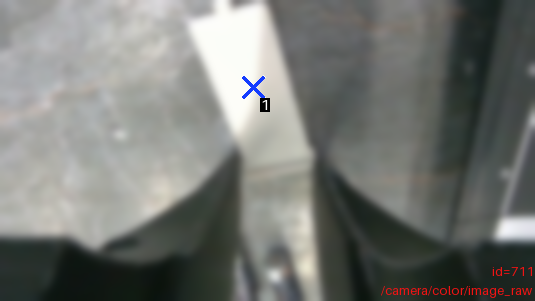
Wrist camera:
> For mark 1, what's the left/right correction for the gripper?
0.3 inches to the left
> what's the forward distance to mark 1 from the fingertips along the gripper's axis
0.4 inches
